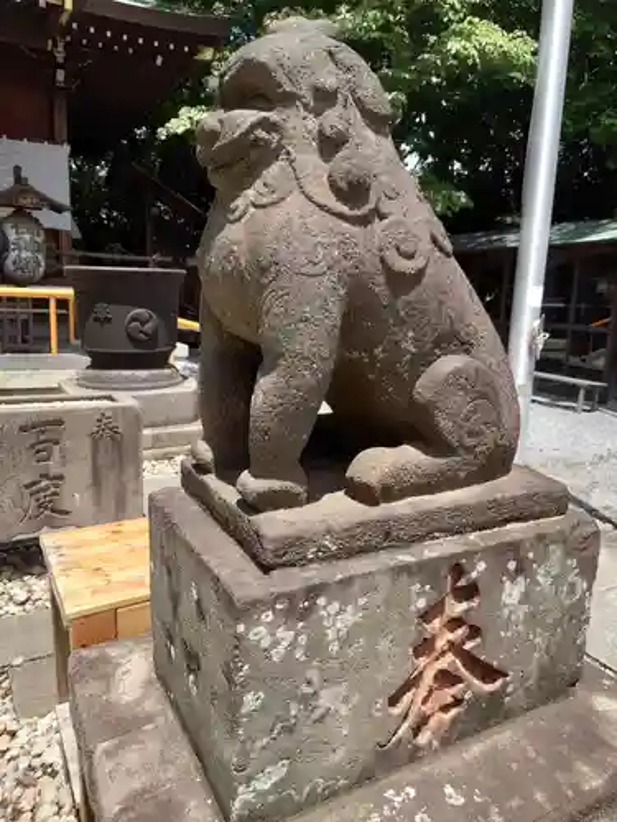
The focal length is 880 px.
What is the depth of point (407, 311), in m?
1.461
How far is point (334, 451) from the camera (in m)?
1.767
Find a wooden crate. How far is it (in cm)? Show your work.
Position in the image: (97, 586)
Edges: (63, 701), (115, 523)
Size in the image = √((115 - 63)² + (701 - 523)²) = 185 px
Physical size ≈ 44.4 cm
Depth = focal length · physical size / size in the image = 880 · 44.4 / 185 = 211.2 cm
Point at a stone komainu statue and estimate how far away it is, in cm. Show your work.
Position in the image: (333, 290)
Edges: (264, 38), (397, 497)
Size in the image = √((397 - 264)² + (497 - 38)²) = 478 px
Physical size ≈ 78.6 cm
Depth = focal length · physical size / size in the image = 880 · 78.6 / 478 = 144.7 cm
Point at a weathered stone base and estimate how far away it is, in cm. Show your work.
Position in the image: (366, 521)
Edges: (191, 495), (566, 505)
Size in the image = √((566 - 191)² + (505 - 495)²) = 375 px
Physical size ≈ 62.6 cm
Depth = focal length · physical size / size in the image = 880 · 62.6 / 375 = 146.9 cm
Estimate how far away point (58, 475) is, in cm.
285.2
